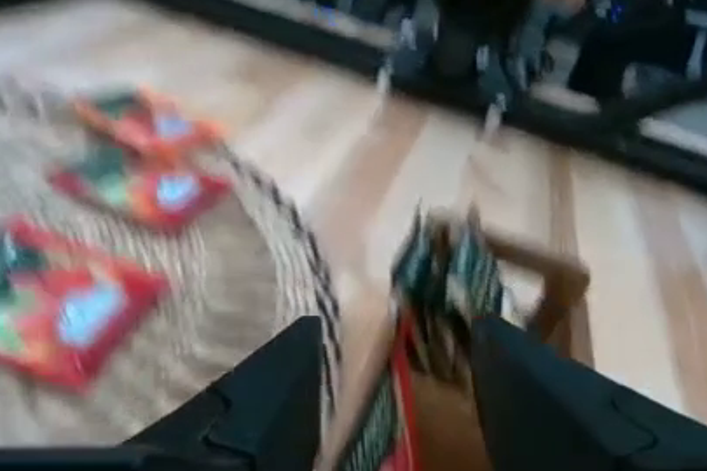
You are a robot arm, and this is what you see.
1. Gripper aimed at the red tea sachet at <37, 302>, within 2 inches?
Nope
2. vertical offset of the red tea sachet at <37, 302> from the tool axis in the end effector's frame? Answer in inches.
Down: 1.5 inches
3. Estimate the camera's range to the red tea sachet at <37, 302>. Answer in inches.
8.4 inches
